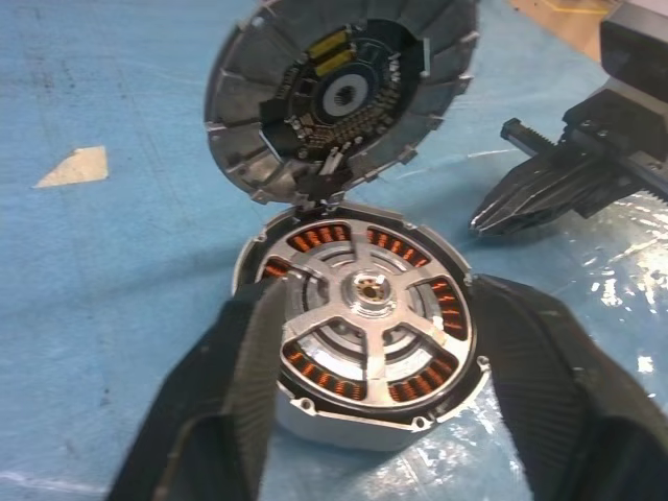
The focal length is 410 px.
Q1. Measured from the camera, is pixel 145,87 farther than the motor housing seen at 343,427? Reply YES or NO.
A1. YES

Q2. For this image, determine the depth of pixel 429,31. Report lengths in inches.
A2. It's roughly 4.8 inches from the lens.

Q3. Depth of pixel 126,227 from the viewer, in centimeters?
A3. 17.6 centimeters, roughly.

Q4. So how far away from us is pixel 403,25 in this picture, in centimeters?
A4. Close to 11.8 centimeters.

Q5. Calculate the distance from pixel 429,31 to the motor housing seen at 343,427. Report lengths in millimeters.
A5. It's about 122 millimeters.

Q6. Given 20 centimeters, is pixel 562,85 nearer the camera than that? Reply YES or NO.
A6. NO

